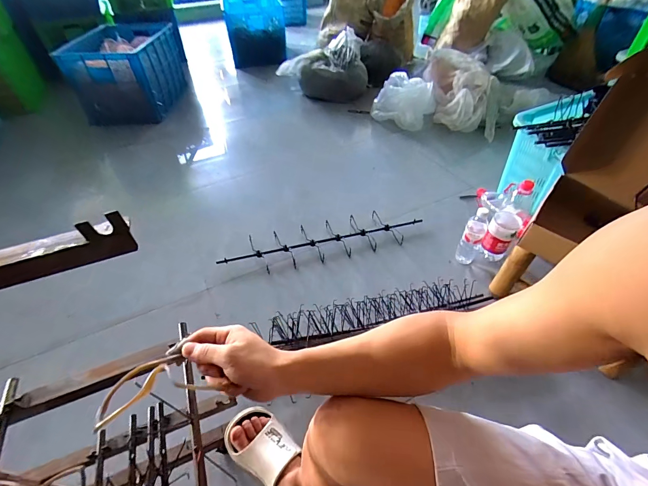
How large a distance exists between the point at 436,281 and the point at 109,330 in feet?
3.199

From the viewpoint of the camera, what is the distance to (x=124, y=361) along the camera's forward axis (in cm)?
42.5

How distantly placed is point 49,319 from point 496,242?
128.7 cm

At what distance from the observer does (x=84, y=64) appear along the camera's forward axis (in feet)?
5.008

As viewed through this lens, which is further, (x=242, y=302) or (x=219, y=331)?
(x=242, y=302)

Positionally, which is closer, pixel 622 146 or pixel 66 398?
pixel 66 398

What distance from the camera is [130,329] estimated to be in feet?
3.089

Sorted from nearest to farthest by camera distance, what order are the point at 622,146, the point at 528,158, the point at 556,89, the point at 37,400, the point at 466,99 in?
the point at 37,400 < the point at 622,146 < the point at 528,158 < the point at 466,99 < the point at 556,89

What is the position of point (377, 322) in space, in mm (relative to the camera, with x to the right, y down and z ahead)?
(139, 207, 840)

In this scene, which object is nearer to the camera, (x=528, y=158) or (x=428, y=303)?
(x=428, y=303)

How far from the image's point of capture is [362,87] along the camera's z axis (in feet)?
5.679

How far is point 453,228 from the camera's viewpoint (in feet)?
3.590

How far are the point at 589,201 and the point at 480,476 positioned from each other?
76.2 centimetres

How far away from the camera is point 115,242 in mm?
294

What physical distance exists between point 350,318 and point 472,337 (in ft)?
1.697

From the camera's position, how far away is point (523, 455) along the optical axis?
13.33 inches

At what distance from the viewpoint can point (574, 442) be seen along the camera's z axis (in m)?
0.554

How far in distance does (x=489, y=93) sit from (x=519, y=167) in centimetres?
63.5

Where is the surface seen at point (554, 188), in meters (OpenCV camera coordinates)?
(0.556, -0.132, 0.783)

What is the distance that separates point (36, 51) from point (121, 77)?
3.205 feet

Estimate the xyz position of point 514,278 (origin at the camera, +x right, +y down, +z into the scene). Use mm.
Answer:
(510, 96, 869)

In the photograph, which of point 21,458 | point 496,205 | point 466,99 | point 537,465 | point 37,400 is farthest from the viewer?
point 466,99

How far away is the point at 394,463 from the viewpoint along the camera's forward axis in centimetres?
32.0
